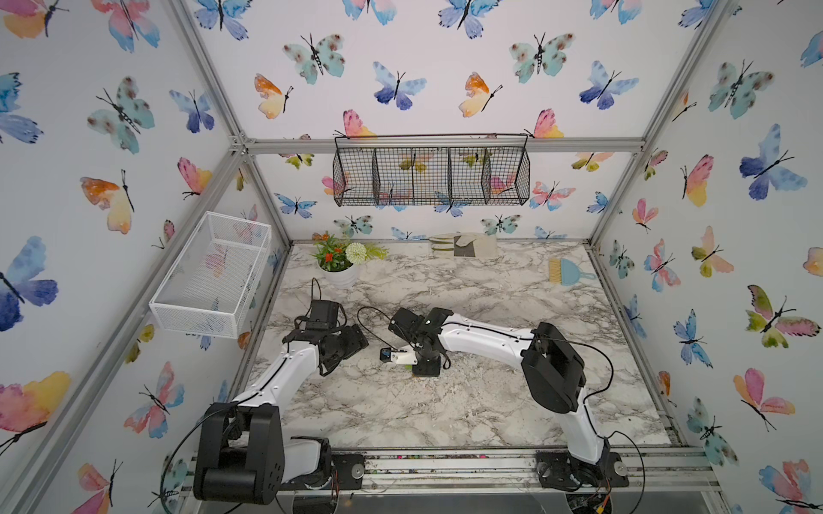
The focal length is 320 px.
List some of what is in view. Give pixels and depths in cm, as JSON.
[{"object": "work glove beige grey", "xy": [478, 245], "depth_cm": 122.6}, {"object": "aluminium rail front", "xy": [516, 467], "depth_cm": 76.5}, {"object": "potted plant white pot", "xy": [347, 276], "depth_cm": 104.7}]
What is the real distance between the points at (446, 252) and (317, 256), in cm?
45.4
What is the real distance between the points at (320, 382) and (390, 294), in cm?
34.6
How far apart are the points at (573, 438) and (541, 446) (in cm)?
21.8
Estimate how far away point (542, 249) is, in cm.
121.8
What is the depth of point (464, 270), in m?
1.16
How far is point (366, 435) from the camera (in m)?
0.81
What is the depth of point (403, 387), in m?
0.89
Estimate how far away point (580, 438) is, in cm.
59.9
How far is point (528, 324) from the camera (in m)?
1.01
